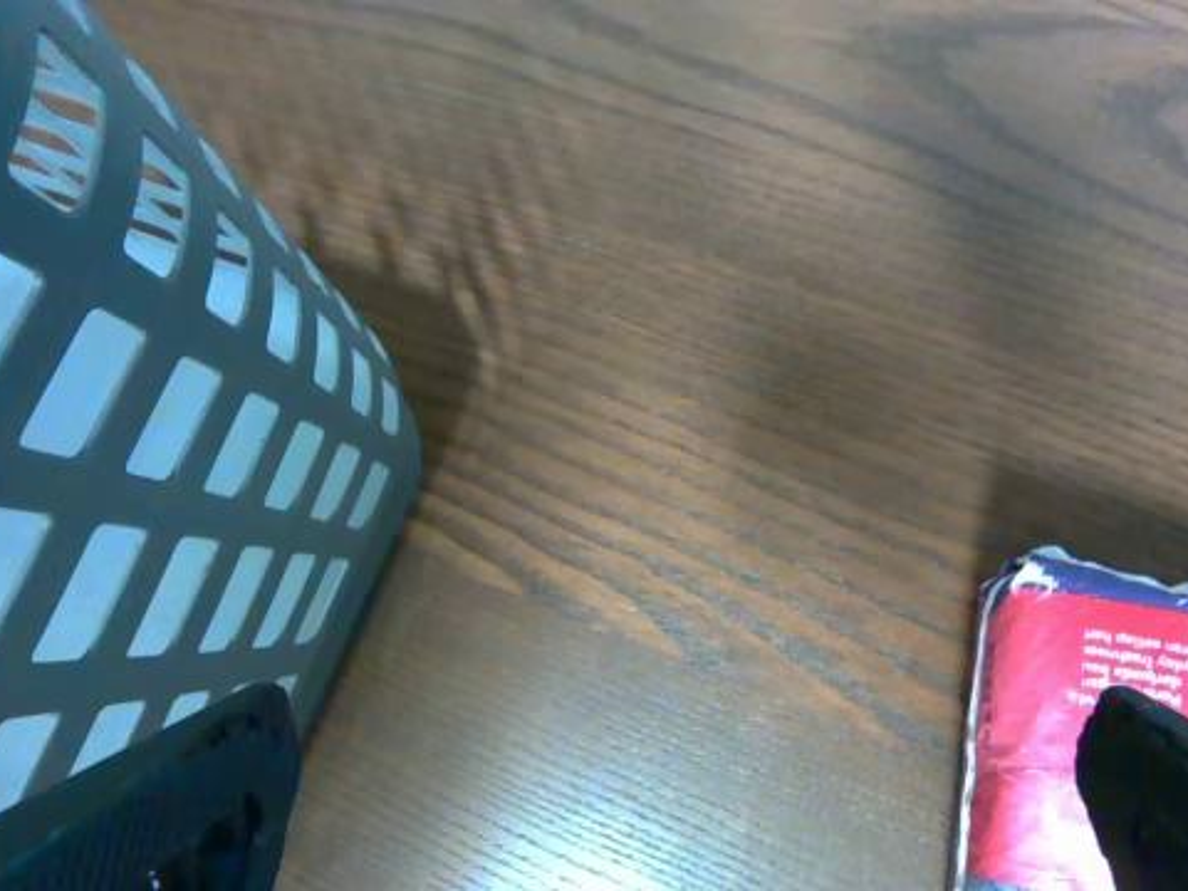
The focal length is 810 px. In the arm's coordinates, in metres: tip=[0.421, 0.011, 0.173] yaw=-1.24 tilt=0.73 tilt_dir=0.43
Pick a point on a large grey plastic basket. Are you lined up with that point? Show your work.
Large grey plastic basket: at (154, 431)
Spot straight below the gripper: (727, 692)
Error right in the picture ≈ -0.104 m
Error up in the picture ≈ 0.049 m
Picture right, in the arm's axes = (cos(yaw), sin(yaw)) = (cos(-1.24), sin(-1.24)) = (0.325, -0.946)
Picture up, in the arm's axes = (-sin(yaw), cos(yaw)) = (0.946, 0.325)
Move = error right × picture right + error up × picture up = -0.104 × (0.325, -0.946) + 0.049 × (0.946, 0.325) = (0.013, 0.114) m
New position = tip + move = (0.421, 0.011) + (0.013, 0.114) = (0.434, 0.125) m
Distance to move = √(0.013² + 0.114²) = 0.115 m
Lined up (within 0.02 m)? 0.115 ≥ 0.02, so no
